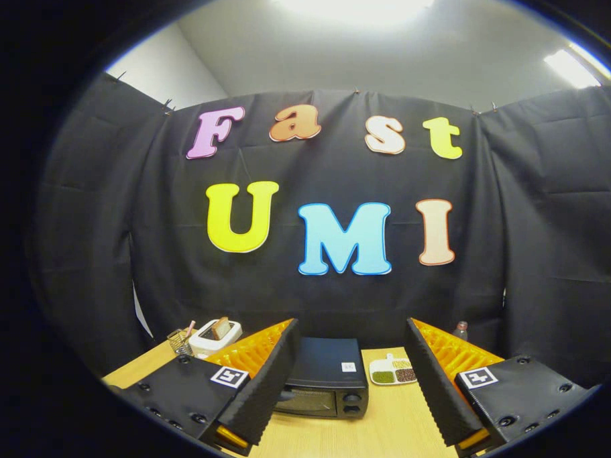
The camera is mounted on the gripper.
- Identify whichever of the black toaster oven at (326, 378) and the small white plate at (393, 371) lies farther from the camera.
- The small white plate sits farther back.
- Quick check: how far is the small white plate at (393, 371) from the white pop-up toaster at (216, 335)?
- Roughly 0.54 m.
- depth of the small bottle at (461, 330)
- Approximately 0.44 m.
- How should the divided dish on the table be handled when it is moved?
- It should be kept level and moved slowly so that its contents do not spill.
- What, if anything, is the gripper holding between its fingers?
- The gripper is not holding anything, as its fingers are open and the space between them is empty.
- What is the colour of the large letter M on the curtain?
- Light blue
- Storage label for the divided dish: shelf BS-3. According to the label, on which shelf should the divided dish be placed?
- The divided dish should be placed on shelf BS-3.
